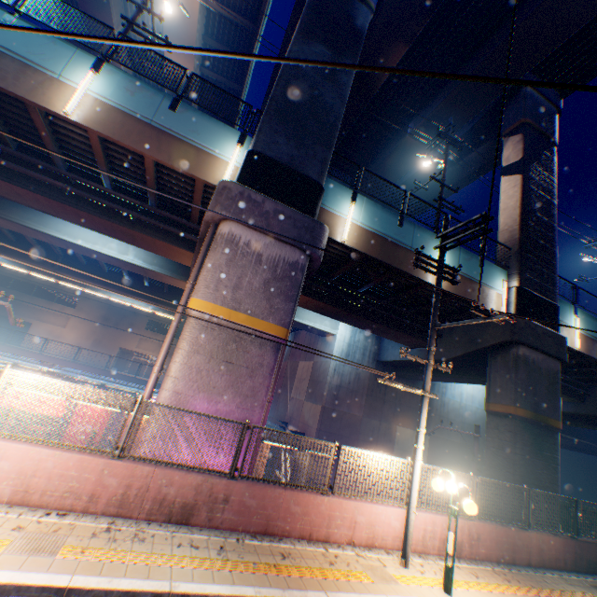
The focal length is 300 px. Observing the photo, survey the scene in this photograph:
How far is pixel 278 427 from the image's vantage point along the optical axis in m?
19.8

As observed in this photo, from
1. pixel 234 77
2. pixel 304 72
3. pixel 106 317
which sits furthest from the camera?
pixel 106 317

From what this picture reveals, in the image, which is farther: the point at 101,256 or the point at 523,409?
the point at 101,256

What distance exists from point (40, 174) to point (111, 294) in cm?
2242

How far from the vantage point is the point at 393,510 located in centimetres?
812

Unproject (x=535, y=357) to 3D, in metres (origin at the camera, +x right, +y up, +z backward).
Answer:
(11.08, -2.77, -13.94)

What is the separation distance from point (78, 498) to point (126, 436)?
1.26m

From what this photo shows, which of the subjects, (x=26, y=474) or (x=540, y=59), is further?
(x=540, y=59)

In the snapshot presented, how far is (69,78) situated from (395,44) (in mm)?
17845

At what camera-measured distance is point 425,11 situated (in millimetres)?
16328

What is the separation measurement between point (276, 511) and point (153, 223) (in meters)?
11.4

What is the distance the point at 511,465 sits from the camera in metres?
12.3

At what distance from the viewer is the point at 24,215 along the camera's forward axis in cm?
1580

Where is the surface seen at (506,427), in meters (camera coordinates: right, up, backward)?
(9.02, -5.62, -12.98)

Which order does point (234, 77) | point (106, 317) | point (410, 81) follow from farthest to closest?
point (106, 317), point (234, 77), point (410, 81)

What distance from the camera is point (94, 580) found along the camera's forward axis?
168 inches

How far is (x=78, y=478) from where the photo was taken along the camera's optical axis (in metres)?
5.85

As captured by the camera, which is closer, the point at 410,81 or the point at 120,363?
the point at 410,81

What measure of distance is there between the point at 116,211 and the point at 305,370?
17.1 m

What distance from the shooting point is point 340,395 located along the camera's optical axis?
20312 mm

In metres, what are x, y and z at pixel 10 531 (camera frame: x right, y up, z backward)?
(-4.64, -3.75, -4.81)

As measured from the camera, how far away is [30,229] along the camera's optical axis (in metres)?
16.2

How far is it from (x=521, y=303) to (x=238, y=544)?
15.3m
